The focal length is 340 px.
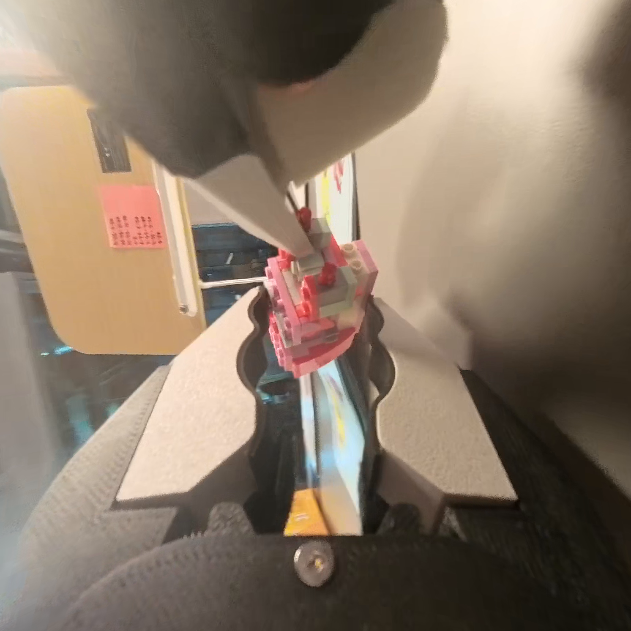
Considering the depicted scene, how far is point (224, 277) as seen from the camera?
4.740 m

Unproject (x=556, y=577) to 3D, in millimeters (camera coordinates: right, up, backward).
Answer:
(37, -40, -50)

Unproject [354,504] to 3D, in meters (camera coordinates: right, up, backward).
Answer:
(0.036, -0.177, -0.307)

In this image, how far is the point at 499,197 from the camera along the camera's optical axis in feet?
0.316

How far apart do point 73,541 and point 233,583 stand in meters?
0.029

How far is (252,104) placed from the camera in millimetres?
64

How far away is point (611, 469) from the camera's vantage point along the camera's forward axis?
0.069 meters

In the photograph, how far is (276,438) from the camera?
92 millimetres

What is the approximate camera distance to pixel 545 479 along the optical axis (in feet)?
0.209

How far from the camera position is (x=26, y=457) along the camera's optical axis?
102.61 inches

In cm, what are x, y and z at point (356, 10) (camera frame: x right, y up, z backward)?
(0.6, 4.0, -4.7)

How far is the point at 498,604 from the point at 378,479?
32mm

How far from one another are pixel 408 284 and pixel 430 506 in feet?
0.356

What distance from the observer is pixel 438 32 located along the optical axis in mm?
67

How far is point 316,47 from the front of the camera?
0.049 m

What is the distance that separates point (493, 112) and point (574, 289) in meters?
0.055

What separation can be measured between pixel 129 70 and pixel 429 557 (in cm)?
7.9

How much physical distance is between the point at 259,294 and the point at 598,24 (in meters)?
0.108
